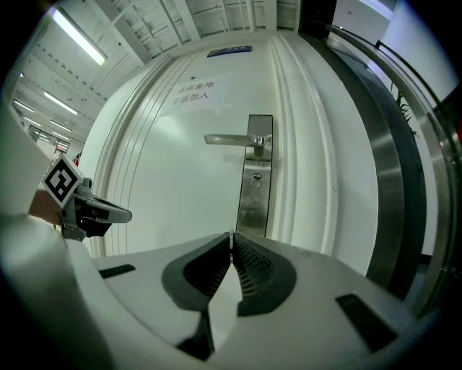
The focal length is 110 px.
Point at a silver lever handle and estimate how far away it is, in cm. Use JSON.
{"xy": [227, 139], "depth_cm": 22.4}
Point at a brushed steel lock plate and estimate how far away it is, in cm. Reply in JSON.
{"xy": [253, 203], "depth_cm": 24.7}
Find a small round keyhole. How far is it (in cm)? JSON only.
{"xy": [255, 180], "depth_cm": 25.5}
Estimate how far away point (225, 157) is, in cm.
29.2
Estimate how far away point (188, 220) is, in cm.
27.7
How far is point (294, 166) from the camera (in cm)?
22.0
